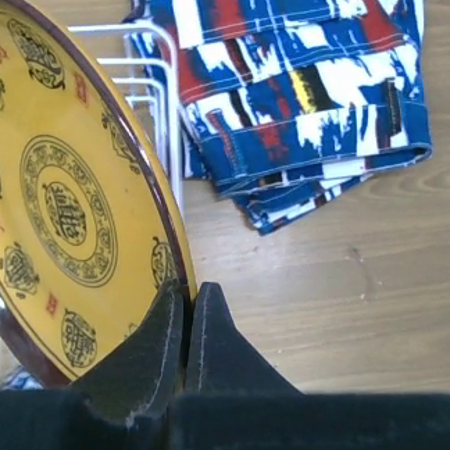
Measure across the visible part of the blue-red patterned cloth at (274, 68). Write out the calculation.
Physical size ≈ 20.3 cm
Edge pixels: (179, 83), (419, 46)
Size in pixels = √((419 − 179)² + (83 − 46)²) = 243 px
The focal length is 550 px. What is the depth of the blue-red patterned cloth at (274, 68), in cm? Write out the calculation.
Distance = focal length × physical size ÷ size in pixels = 550 × 20.3 ÷ 243 = 45.9 cm
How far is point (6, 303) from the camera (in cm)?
21.1
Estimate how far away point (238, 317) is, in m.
0.463
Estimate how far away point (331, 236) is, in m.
0.475
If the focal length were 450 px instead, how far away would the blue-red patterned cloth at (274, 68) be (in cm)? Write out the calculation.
Distance = focal length × physical size ÷ size in pixels = 450 × 20.3 ÷ 243 = 37.6 cm
